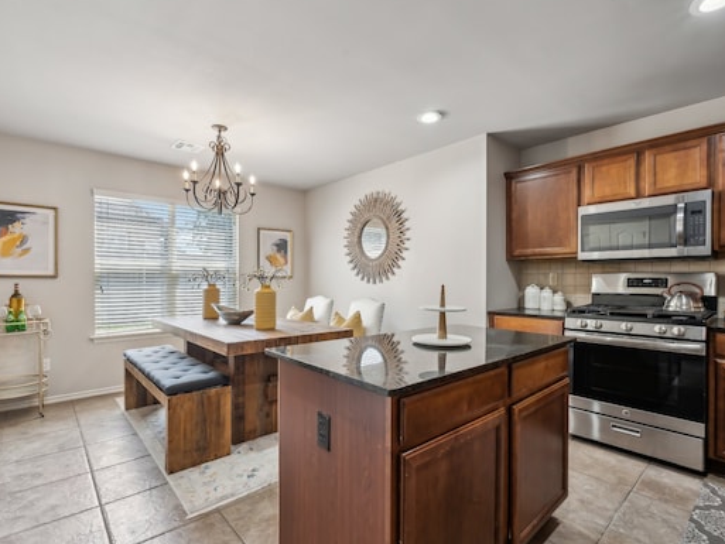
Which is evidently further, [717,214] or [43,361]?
[43,361]

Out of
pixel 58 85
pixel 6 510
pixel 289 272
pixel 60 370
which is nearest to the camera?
pixel 6 510

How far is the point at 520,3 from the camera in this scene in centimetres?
185

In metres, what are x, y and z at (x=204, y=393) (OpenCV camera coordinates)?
(-1.02, 0.79, 2.47)

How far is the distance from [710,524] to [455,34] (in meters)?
2.80

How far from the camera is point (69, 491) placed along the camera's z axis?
7.01 ft

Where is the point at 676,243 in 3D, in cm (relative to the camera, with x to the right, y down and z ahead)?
(220, -20, 272)

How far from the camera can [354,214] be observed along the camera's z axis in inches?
193

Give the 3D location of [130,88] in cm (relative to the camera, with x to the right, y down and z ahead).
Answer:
(-157, -124, 263)

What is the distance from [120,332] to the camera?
405 cm

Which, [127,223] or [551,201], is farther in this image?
[127,223]

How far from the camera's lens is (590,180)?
10.4ft

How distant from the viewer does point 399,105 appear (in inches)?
115

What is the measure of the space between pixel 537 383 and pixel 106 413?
3.54 metres

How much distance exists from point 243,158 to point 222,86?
1.61 meters

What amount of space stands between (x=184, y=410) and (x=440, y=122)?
2.88 metres

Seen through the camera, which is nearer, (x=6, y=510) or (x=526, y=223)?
(x=6, y=510)

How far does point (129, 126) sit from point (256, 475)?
2.97 meters

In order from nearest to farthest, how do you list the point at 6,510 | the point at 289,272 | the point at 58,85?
the point at 6,510, the point at 58,85, the point at 289,272

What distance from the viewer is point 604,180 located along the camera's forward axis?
10.1 ft

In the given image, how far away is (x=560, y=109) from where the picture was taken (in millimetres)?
2973

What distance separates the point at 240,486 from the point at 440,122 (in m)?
3.01

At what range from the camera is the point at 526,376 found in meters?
1.61
